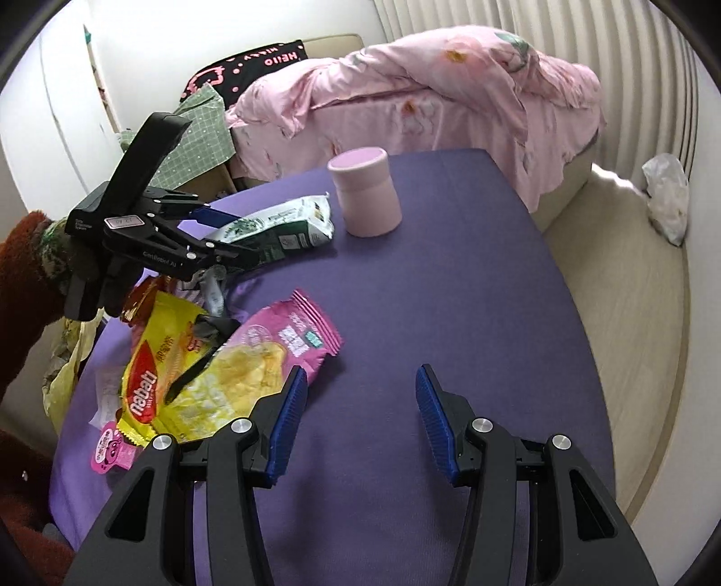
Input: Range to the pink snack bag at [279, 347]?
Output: 6.2 inches
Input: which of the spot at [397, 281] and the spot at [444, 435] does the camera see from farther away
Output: the spot at [397, 281]
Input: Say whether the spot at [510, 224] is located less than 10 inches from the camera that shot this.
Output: yes
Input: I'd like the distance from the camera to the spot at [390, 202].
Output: 8.8 inches
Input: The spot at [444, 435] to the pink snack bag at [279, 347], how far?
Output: 4.3 inches
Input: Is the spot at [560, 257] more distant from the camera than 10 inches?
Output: yes
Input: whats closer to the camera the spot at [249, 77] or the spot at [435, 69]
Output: the spot at [435, 69]
